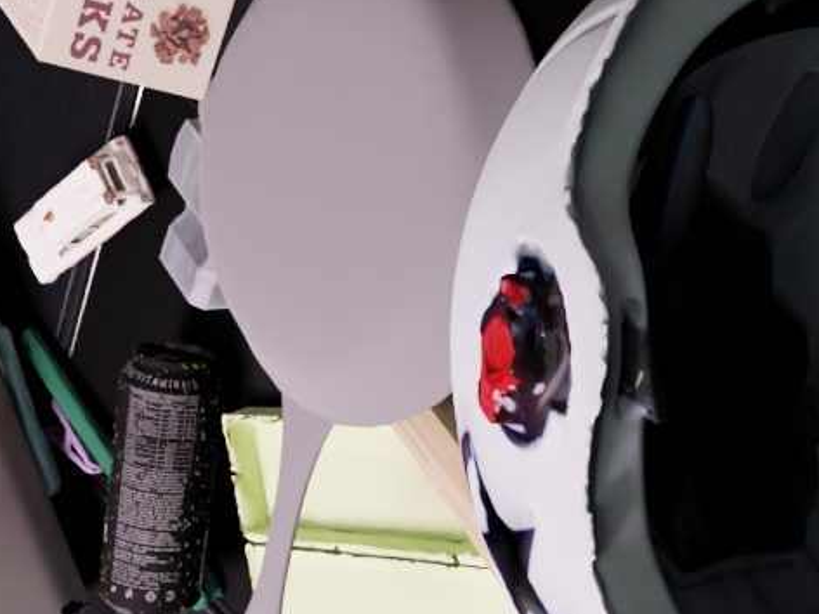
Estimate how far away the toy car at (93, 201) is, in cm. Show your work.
Opposite edges: (25, 255), (139, 161)
Real size ~ 7.6 cm
Size in the image = sqrt((139 - 25)**2 + (255 - 161)**2) = 148 px
Focal length ~ 1590 px
Distance from the camera = focal length * real size / size in the image = 1590 * 7.6 / 148 = 81.6 cm
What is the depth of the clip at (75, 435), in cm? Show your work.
Opposite edges: (52, 396), (105, 474)
Real size ~ 5.3 cm
Size in the image = sqrt((105 - 52)**2 + (474 - 396)**2) = 94 px
Distance from the camera = focal length * real size / size in the image = 1590 * 5.3 / 94 = 89.6 cm
